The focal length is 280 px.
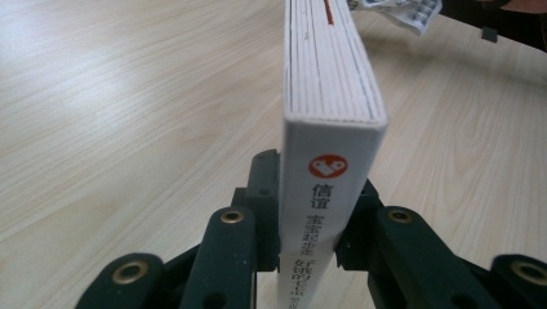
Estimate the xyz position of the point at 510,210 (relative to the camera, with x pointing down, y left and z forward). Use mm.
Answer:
(41, -170, 198)

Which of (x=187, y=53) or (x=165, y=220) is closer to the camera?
(x=165, y=220)

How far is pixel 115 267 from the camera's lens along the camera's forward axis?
5.8cm

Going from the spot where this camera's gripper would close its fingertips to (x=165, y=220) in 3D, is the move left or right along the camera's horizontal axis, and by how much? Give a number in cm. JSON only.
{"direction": "left", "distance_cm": 7.2}

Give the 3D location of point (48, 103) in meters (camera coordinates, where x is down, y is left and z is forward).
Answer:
(-0.037, 0.166, 0.206)

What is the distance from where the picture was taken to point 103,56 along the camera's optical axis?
253mm

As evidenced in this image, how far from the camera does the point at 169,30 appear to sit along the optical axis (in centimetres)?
29.8

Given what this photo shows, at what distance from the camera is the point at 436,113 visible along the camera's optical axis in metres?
0.263

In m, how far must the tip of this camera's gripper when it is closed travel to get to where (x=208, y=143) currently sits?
0.106

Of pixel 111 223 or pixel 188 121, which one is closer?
pixel 111 223

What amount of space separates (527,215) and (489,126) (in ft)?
0.321

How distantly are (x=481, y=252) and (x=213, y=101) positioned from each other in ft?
0.712

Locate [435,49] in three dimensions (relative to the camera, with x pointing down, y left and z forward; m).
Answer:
(-0.135, -0.210, 0.357)

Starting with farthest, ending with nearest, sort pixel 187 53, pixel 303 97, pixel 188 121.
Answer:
pixel 187 53, pixel 188 121, pixel 303 97

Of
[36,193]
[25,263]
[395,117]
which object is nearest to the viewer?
[25,263]

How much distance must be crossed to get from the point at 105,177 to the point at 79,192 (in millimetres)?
16

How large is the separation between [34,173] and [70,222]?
0.045 m

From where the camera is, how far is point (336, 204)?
0.207ft

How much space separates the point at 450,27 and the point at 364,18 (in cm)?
13.9

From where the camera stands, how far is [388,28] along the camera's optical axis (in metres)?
0.379

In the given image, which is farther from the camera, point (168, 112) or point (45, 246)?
point (168, 112)

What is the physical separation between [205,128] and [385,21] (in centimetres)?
32.7

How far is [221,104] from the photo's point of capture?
0.755 feet

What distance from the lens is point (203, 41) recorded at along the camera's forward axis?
29.2 cm

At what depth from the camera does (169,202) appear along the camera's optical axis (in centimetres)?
16.7

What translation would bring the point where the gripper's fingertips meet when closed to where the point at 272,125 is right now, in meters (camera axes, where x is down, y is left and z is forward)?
(-0.029, 0.010, 0.110)

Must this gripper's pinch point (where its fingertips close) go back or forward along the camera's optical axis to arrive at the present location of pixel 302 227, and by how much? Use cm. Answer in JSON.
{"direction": "back", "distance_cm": 4.1}
